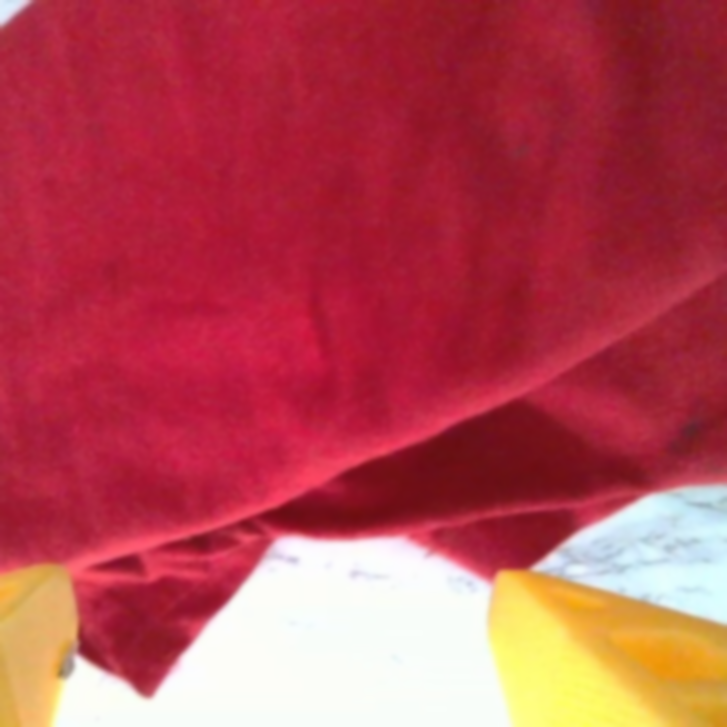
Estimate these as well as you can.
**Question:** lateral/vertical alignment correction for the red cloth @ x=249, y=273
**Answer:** left: 0.5 inches; up: 0.7 inches

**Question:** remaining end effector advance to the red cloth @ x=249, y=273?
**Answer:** 4.8 inches

